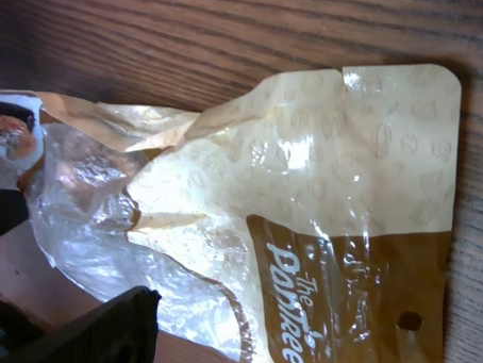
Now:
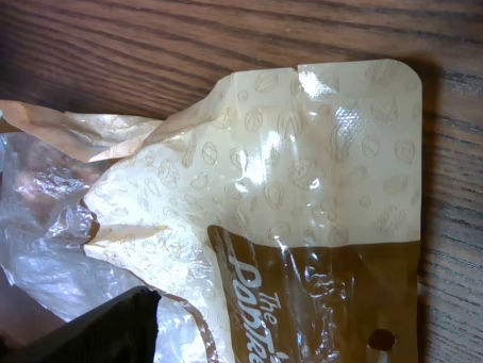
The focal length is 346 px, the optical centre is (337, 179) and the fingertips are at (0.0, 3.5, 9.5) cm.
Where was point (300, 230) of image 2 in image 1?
[340, 221]
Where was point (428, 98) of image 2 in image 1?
[464, 99]
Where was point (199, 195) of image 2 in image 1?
[244, 187]
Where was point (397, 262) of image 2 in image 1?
[428, 250]
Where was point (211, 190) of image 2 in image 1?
[256, 182]
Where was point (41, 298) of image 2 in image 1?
[81, 280]
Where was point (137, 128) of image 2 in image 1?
[171, 119]
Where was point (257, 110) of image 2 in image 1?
[304, 109]
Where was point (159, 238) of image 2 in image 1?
[198, 226]
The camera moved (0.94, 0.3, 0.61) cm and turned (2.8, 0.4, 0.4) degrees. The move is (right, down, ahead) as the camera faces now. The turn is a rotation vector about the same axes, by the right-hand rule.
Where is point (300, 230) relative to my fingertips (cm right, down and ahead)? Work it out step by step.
Match in image 1: (340, 221)
Lens distortion: small
With the camera's turn undone = (340, 221) rotated by (-2.8, -0.4, -0.4) degrees = (338, 238)
Parallax in x = 338 - 300 = 38 px
Pixels from centre = 338 - 337 = 1 px
Depth = (focal length * move right - pixels from centre * move ahead) / parallax = (346 * 0.94 - 1 * 0.61) / 38 = (325.24 - 0.61) / 38 = 324.63 / 38 = 8.5 cm
Right of the camera = (x - centre x) * depth / focal length = (300 - 337) * 8.5 / 346 = -0.9 cm
Down from the camera = (y - centre y) * depth / focal length = (230 - 179) * 8.5 / 346 = 1.3 cm
Offset = (right, down, depth) - fingertips = (-0.9, 1.3, 8.5) - (0.0, 3.5, 9.5) = (-0.9, -2.2, -1.0) cm
Between the fingers? no
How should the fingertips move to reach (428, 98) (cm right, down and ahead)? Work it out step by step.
Match in image 1: (464, 99)
Lens distortion: small
With the camera's turn undone = (464, 99) rotated by (-2.8, -0.4, -0.4) degrees = (460, 116)
Parallax in x = 460 - 428 = 32 px
Pixels from centre = 460 - 337 = 123 px
Depth = (focal length * move right - pixels from centre * move ahead) / parallax = (346 * 0.94 - 123 * 0.61) / 32 = (325.24 - 75.03) / 32 = 250.21 / 32 = 7.8 cm
Right of the camera = (x - centre x) * depth / focal length = (428 - 337) * 7.8 / 346 = 2.1 cm
Down from the camera = (y - centre y) * depth / focal length = (98 - 179) * 7.8 / 346 = -1.8 cm
Offset = (right, down, depth) - fingertips = (2.1, -1.8, 7.8) - (0.0, 3.5, 9.5) = (2.1, -5.3, -1.7) cm
Between the fingers? no
